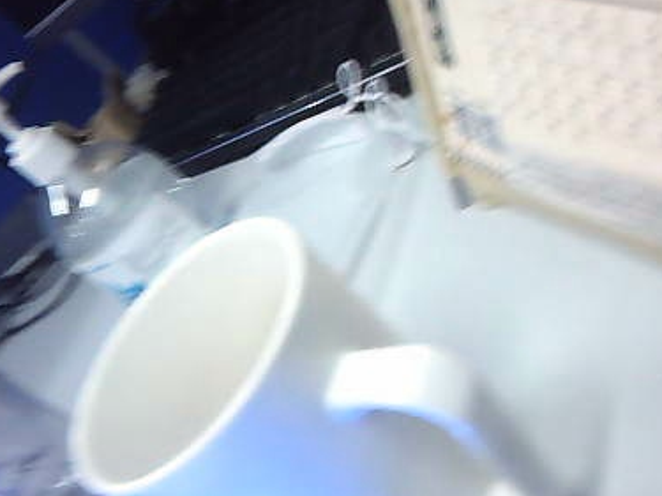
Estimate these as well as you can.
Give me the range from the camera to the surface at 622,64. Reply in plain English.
21.9 centimeters.
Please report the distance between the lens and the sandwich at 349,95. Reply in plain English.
I can't tell, because I don't see any sandwich.
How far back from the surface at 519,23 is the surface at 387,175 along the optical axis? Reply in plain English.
The gap is 17.8 centimeters.
